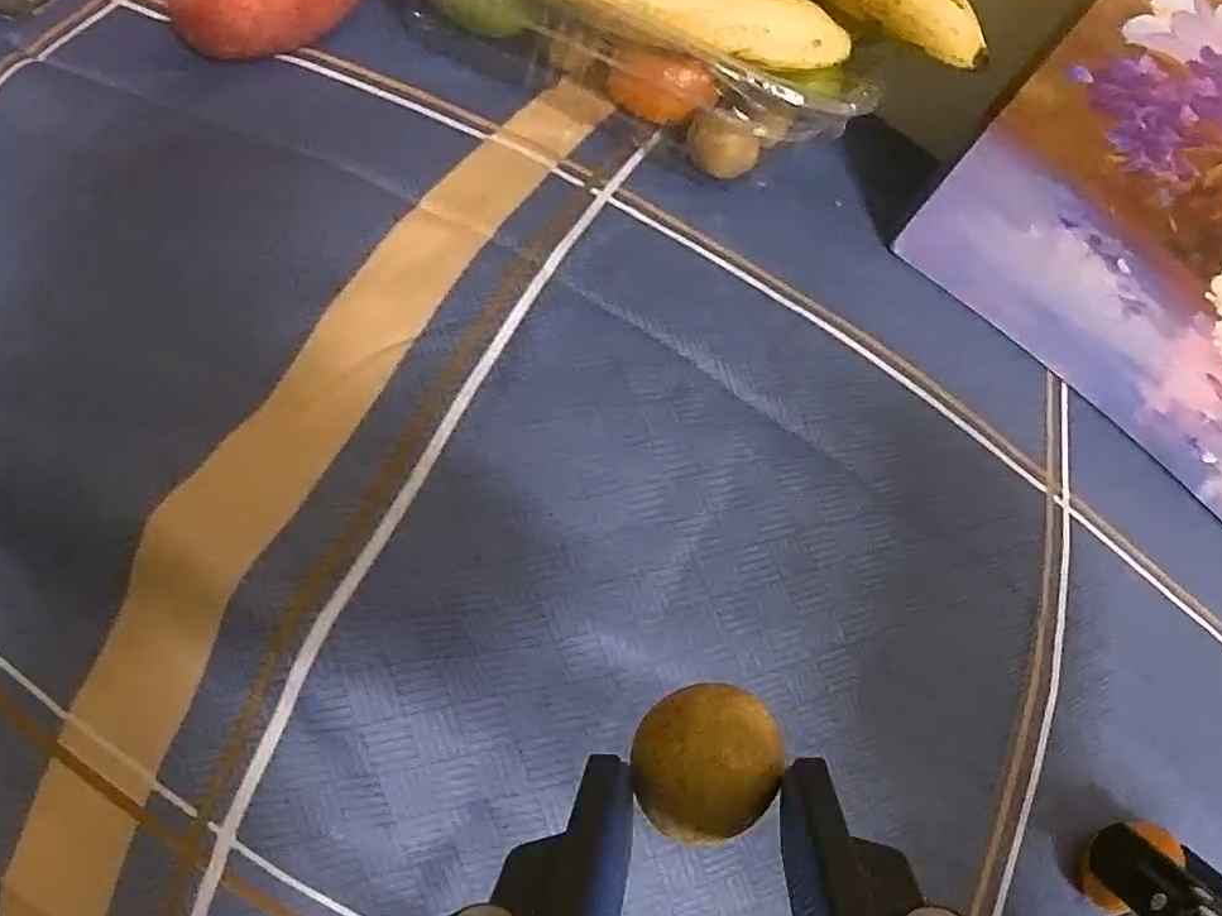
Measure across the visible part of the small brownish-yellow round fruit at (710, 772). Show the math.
True size: about 2.5 cm
Edge pixels: (671, 694), (741, 834)
Apparent size = sqrt((741 - 671)^2 + (834 - 694)^2) = 157 px
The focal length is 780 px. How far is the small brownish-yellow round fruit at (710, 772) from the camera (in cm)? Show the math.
Depth = focal length * true size / apparent size = 780 * 2.5 / 157 = 12.4 cm
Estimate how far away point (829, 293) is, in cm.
25.7
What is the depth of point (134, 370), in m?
0.152
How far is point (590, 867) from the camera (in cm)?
8.9
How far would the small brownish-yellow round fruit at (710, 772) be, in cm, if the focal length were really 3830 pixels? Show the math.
Depth = focal length * true size / apparent size = 3830 * 2.5 / 157 = 61.0 cm
